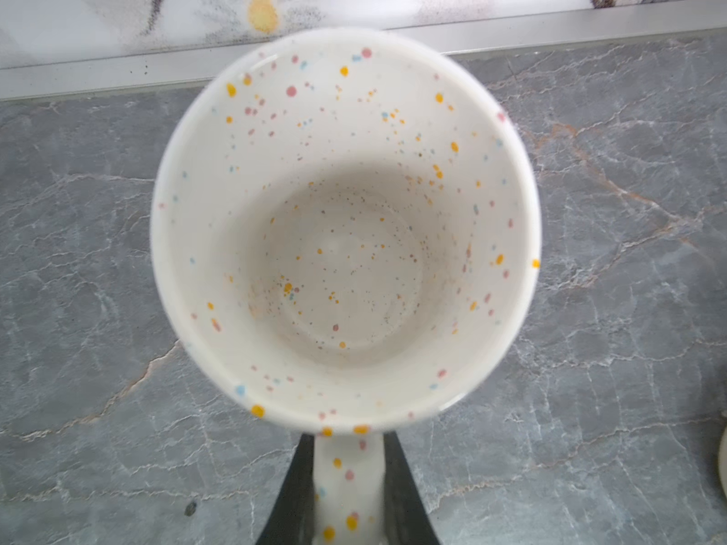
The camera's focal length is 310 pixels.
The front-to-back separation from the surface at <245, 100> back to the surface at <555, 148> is 0.103 m.
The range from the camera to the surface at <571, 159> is 0.173 m.
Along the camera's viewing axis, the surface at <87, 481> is 0.141 m out.
